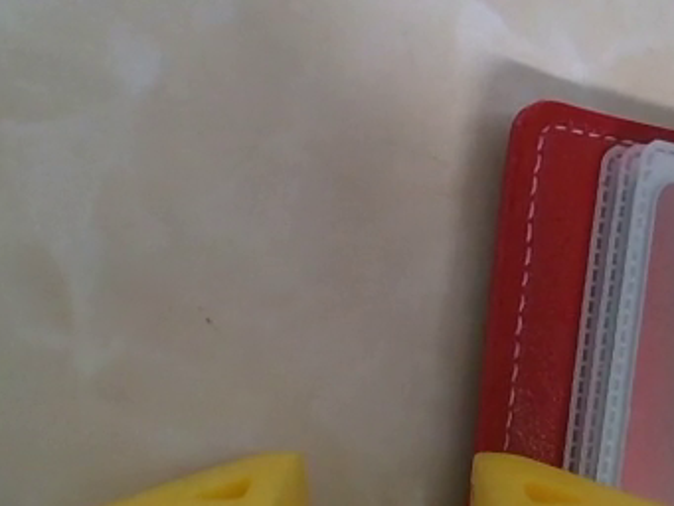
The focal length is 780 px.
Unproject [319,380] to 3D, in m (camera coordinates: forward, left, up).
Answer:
(0.097, 0.002, -0.015)

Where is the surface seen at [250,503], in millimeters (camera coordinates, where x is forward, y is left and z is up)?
(77, 8, -24)

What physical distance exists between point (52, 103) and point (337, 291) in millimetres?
39

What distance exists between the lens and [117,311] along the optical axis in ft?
0.291

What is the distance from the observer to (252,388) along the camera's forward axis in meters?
0.094

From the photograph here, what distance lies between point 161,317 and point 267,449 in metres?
0.021

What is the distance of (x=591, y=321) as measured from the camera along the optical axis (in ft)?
0.327

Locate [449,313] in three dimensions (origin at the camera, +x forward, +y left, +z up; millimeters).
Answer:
(102, -15, -8)

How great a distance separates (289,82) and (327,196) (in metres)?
0.015

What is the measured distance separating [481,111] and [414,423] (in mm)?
42

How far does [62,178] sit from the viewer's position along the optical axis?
86 mm

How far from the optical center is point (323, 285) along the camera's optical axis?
0.096 m

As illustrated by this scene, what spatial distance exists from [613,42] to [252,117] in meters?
0.055

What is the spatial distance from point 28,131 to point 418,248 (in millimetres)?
48

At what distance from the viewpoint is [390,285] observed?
0.099 meters

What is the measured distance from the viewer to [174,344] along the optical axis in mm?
91

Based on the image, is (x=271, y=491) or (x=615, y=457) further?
(x=615, y=457)

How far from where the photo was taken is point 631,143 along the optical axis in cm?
10.2

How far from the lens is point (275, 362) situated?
9.5 cm
